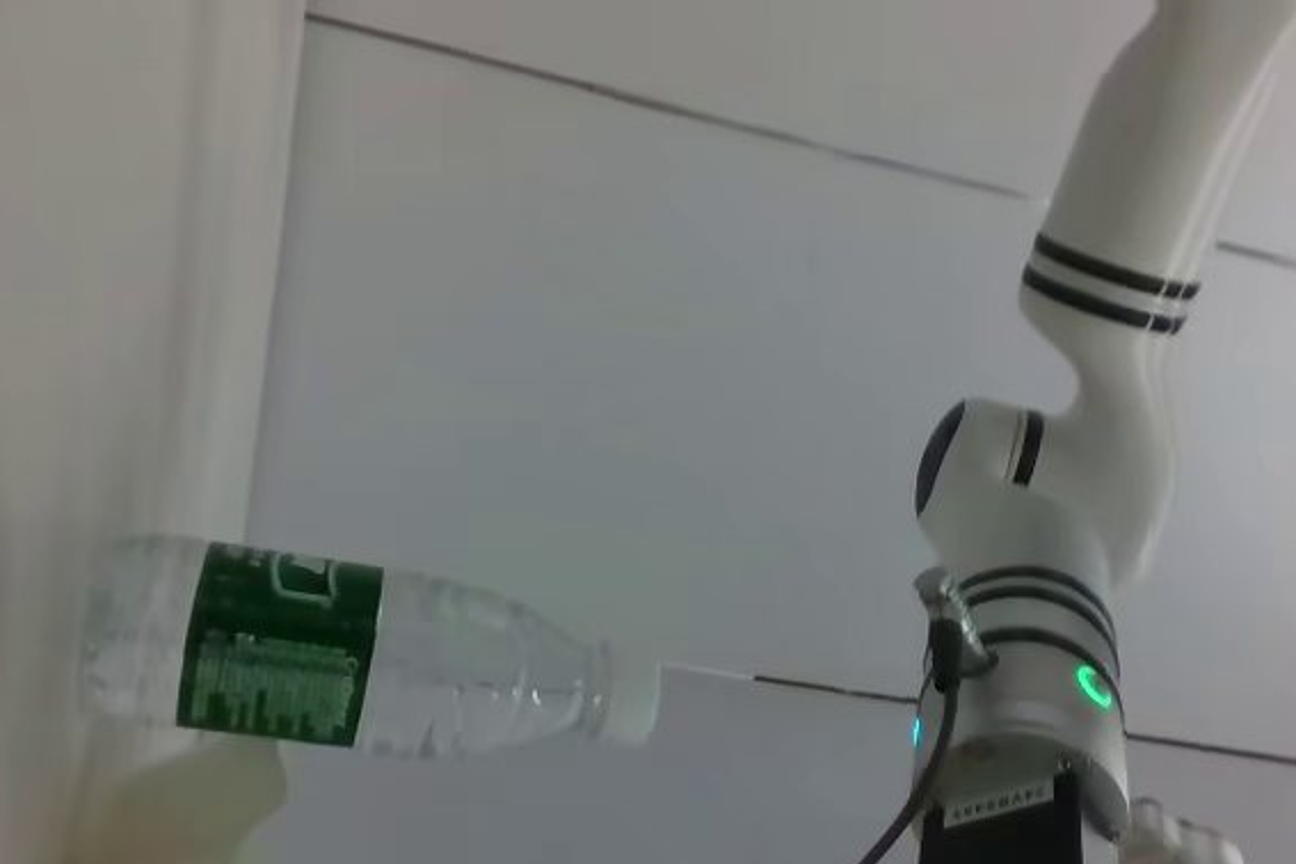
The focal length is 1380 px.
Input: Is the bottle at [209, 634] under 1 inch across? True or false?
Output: False
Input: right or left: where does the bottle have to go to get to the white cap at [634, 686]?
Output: right
